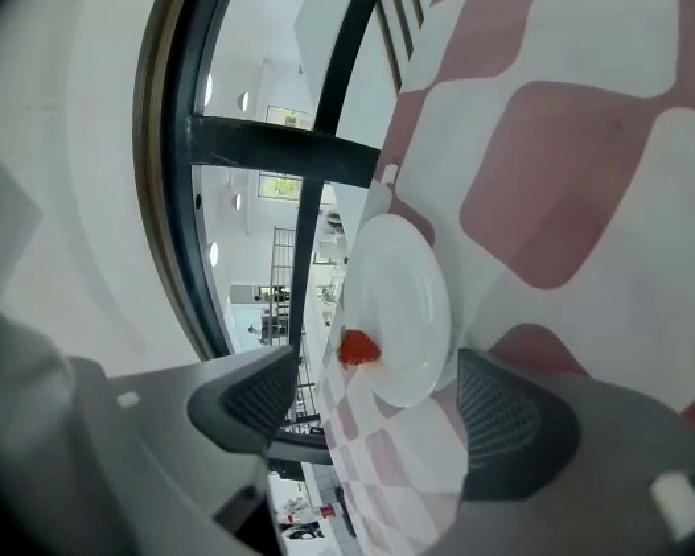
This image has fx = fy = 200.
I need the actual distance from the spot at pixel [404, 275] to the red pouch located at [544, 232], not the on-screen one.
I can't answer that: there isn't a red pouch in the photo.

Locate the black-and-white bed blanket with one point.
I don't see any black-and-white bed blanket in this image.

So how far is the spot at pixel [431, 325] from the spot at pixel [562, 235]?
about 9.3cm

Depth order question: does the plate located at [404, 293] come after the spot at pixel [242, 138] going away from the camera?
no

